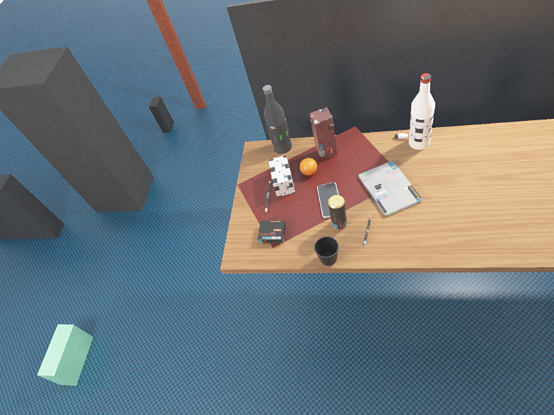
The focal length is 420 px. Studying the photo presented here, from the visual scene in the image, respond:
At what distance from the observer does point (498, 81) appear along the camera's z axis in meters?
1.798

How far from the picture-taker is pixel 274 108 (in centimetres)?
153.1

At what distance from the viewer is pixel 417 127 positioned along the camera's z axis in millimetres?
1488

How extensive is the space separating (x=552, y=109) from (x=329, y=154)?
43.22 inches

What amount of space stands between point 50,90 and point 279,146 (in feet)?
4.162

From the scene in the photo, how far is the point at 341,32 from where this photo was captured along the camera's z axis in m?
1.683

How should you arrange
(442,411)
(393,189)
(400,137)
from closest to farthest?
(393,189) → (400,137) → (442,411)

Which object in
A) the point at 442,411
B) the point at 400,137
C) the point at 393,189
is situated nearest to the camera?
the point at 393,189

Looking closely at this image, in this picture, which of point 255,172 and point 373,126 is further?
point 373,126

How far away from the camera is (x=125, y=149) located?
107.51 inches

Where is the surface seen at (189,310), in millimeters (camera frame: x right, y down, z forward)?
(-497, 587, 2382)

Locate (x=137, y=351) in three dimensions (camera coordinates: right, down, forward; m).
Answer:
(-0.763, 0.790, 2.299)

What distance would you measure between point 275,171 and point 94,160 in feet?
4.746

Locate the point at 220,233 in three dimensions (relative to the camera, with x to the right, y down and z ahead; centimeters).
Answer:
(-35.7, 16.4, 266.0)

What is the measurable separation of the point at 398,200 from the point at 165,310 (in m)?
1.563

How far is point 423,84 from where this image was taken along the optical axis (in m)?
1.363

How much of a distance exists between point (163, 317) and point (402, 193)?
62.33 inches

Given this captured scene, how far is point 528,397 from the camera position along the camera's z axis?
5.956ft

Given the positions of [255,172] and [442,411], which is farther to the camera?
[442,411]

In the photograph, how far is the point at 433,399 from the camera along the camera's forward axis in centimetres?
188.2

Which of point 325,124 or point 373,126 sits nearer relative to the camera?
point 325,124

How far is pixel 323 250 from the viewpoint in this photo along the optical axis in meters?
1.376

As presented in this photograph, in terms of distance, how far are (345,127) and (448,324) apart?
3.584 feet
